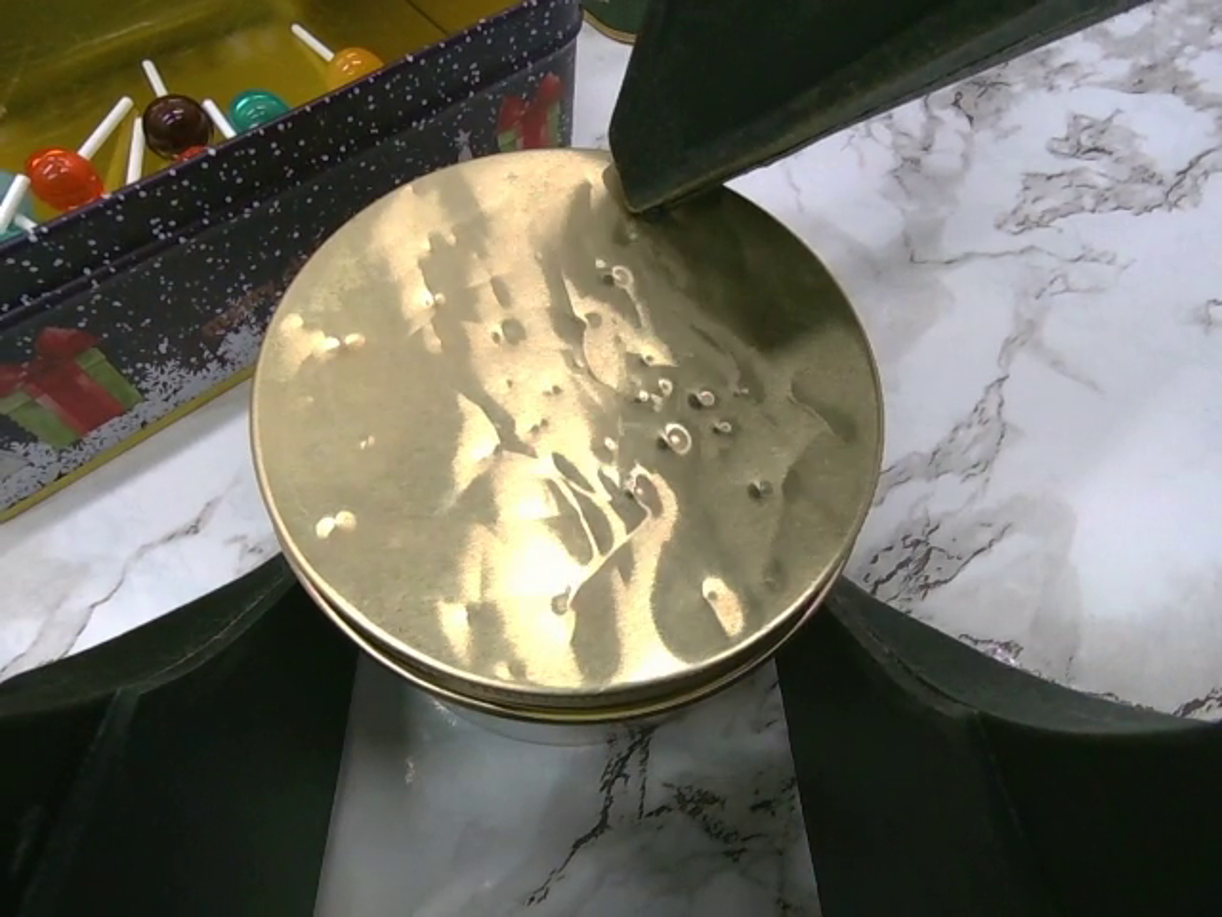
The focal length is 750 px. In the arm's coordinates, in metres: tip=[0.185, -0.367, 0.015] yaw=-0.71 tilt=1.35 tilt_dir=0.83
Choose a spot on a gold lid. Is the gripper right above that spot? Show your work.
Gold lid: pixel (566, 430)
Where the gripper would land: (584, 562)
Error right in the picture ≈ -0.006 m
Error up in the picture ≈ -0.005 m, ignoring height (the point only appears above the landing spot because of the viewpoint)
Picture right, in the arm's axes = (cos(yaw), sin(yaw)) = (cos(-0.71), sin(-0.71)) = (0.758, -0.652)
Picture up, in the arm's axes = (-sin(yaw), cos(yaw)) = (0.652, 0.758)
Move = error right · picture right + error up · picture up = -0.006 · (0.758, -0.652) + (-0.005) · (0.652, 0.758) = (-0.008, 0.000) m
Goal = tip + move = (0.185, -0.367) + (-0.008, 0.000) = (0.177, -0.367) m
Length of the move = √((-0.008)² + 0.000²) = 0.008 m
Lined up (within 0.02 m)? 0.008 < 0.02, so yes
